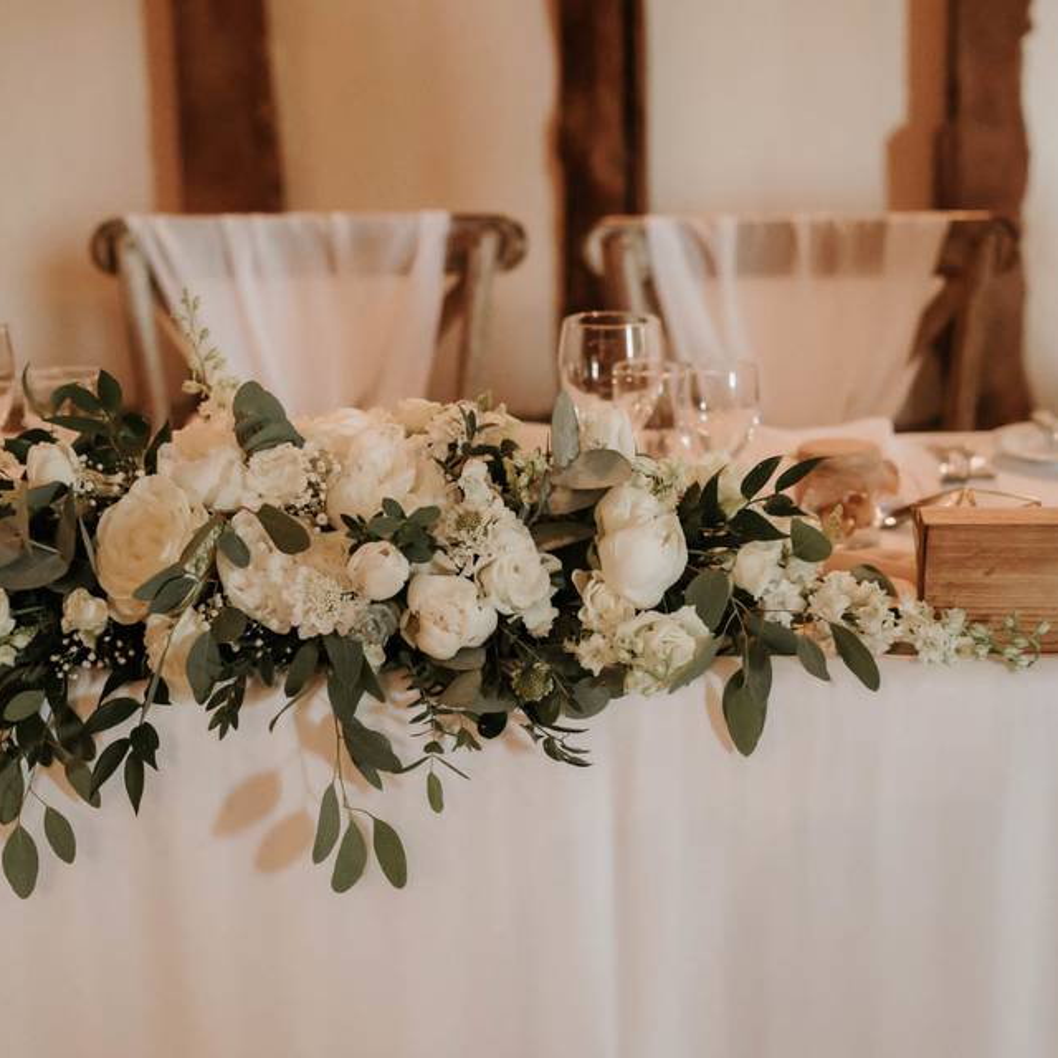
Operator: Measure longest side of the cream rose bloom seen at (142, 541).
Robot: ~0.3ft
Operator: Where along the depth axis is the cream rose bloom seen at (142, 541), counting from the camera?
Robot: ~5.8ft
